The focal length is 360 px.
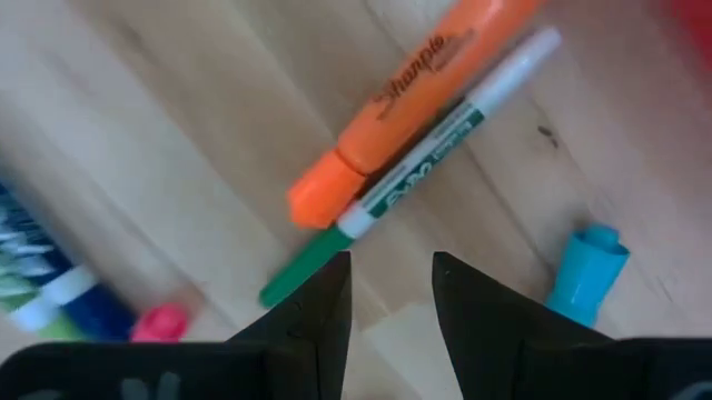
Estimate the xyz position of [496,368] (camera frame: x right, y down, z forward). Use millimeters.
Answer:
(26, 31, 66)

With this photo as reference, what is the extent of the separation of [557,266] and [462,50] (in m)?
0.09

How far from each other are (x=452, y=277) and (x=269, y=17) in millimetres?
98

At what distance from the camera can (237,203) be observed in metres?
0.14

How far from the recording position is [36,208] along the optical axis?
14.0 cm

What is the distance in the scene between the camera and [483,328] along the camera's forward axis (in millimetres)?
71

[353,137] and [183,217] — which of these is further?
[183,217]

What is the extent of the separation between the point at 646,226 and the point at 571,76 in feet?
0.20

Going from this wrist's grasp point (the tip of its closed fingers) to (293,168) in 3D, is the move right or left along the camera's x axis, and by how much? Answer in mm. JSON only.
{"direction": "left", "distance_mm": 34}

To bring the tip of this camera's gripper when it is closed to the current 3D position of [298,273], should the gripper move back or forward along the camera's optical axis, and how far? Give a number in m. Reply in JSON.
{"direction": "forward", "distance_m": 0.028}

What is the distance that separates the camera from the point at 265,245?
14.4 centimetres

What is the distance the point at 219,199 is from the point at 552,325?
0.388 ft

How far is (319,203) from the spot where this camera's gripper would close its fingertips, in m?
0.03

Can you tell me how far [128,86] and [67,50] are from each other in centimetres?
2.3

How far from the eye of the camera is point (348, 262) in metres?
0.10

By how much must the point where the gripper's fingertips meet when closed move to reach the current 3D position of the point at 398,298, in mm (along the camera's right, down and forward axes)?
(6, 21, 38)

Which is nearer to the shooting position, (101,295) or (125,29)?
(125,29)

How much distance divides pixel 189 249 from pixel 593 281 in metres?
0.15

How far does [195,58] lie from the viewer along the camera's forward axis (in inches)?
4.80

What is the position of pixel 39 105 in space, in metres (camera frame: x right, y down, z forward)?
(-0.118, -0.036, 0.132)

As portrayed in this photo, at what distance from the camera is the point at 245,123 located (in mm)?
128

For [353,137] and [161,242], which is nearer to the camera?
[353,137]

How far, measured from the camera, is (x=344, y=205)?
0.401 feet

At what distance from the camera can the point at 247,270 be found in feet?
0.49

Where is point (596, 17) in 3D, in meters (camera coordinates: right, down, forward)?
(0.073, -0.057, 0.109)
